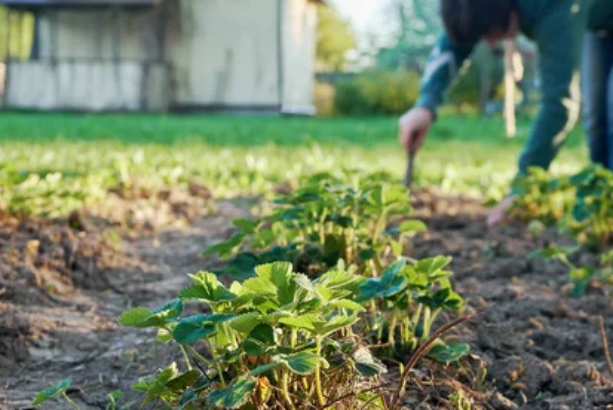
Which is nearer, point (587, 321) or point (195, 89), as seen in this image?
point (587, 321)

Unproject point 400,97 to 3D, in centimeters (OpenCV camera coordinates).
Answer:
(203, -234, 1999)

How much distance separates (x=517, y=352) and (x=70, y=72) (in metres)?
18.6

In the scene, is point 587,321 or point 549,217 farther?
point 549,217

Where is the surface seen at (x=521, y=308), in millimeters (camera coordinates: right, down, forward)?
(663, 318, 2828)

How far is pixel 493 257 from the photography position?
3.61 metres

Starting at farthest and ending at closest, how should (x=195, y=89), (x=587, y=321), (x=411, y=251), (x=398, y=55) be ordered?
1. (x=398, y=55)
2. (x=195, y=89)
3. (x=411, y=251)
4. (x=587, y=321)

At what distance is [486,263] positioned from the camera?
3478mm

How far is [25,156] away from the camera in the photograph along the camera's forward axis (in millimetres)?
6241

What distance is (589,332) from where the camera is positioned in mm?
2700

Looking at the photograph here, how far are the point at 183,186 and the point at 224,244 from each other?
3.07 meters

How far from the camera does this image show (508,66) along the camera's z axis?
18.2ft

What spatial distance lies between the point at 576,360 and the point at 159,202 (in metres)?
2.77

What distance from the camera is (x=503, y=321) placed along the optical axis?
8.85 ft

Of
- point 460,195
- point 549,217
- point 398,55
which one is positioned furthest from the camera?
point 398,55

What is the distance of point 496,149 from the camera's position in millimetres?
9234

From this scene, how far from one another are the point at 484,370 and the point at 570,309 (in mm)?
858

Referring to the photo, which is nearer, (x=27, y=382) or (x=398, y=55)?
(x=27, y=382)

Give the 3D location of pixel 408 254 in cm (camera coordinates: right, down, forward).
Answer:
(38, 19, 345)

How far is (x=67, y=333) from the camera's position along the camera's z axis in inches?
109

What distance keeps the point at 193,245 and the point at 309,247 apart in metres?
1.36

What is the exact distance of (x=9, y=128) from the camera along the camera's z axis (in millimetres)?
10429

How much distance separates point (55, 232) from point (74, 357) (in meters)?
1.09
